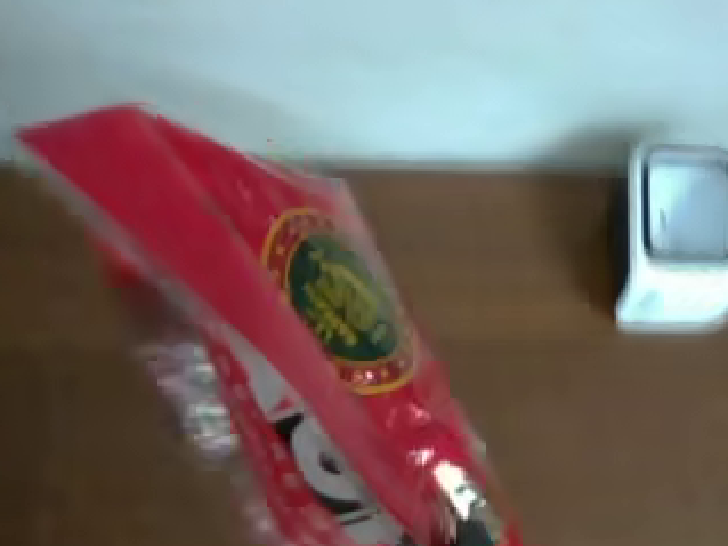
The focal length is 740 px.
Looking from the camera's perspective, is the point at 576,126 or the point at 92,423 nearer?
the point at 92,423

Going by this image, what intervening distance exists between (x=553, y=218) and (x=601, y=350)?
118mm

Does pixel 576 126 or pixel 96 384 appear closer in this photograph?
pixel 96 384

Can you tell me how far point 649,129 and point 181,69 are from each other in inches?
14.16

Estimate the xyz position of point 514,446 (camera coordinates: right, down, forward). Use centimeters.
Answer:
(10.8, 12.4, 51.9)

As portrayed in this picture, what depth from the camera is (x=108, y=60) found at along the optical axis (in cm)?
52.0

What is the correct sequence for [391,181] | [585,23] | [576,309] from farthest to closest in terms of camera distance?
1. [391,181]
2. [576,309]
3. [585,23]

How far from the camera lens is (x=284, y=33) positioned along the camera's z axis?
0.494 metres

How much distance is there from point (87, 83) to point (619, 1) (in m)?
0.363

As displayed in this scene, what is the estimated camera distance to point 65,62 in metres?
0.522

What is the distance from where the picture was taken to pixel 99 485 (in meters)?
0.510

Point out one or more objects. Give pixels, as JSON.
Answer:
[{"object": "red plastic packet", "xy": [290, 389]}]

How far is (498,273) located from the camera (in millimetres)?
578

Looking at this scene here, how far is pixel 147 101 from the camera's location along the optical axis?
0.561 meters

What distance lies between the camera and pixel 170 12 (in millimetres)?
480

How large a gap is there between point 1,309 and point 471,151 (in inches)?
14.77

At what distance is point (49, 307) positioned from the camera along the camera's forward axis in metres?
0.564

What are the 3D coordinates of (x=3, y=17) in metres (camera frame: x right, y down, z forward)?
(-0.218, -0.156, 0.484)
